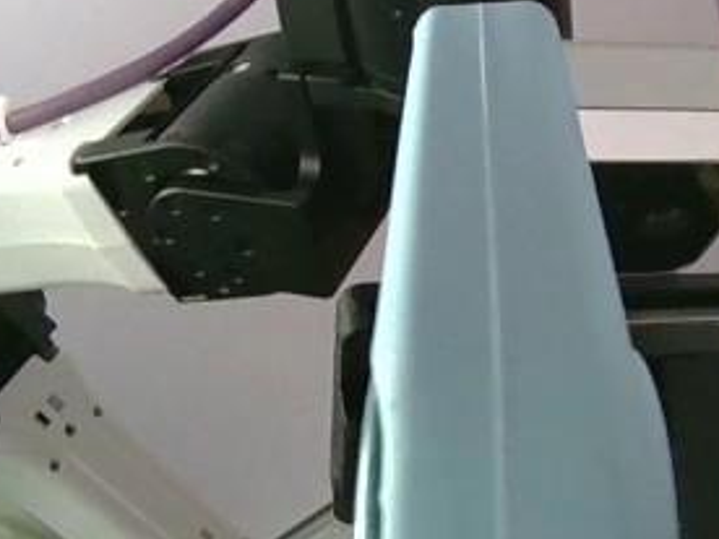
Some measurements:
Compute the depth of the spot at (339, 240) in camera coordinates. Measure in m. Number only.
0.302
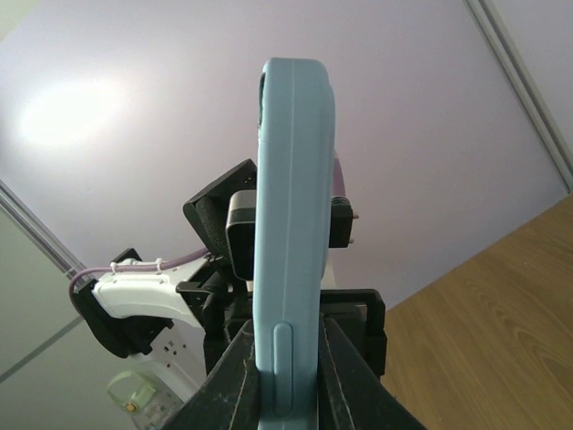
Compute the depth of the spot at (251, 382) in camera coordinates. Measure in m. Number only.
0.063
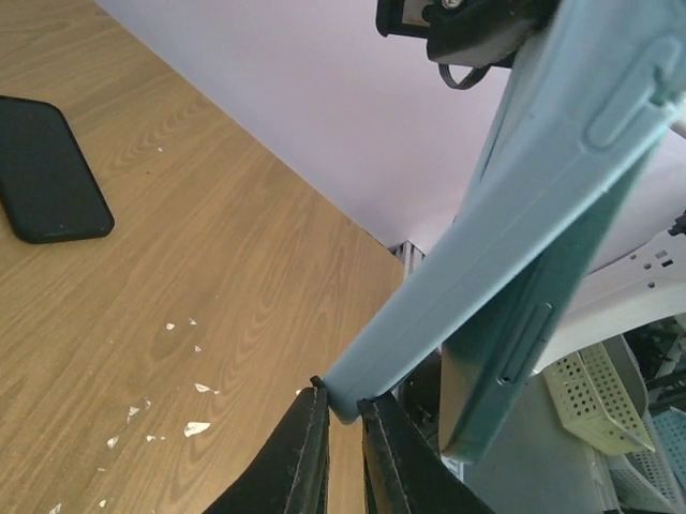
Compute the depth of the spot at (16, 281) in camera coordinates. Measure in m. Number only.
0.311
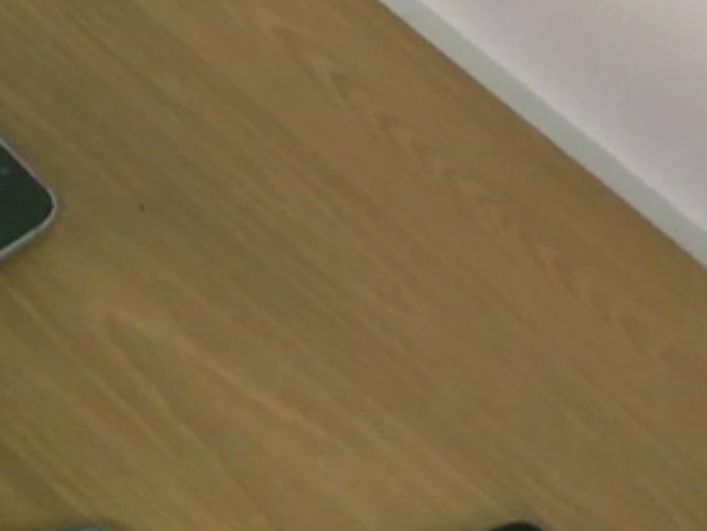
Compute the depth of the spot at (607, 70) in camera coordinates. Measure in m. Number only.
0.501
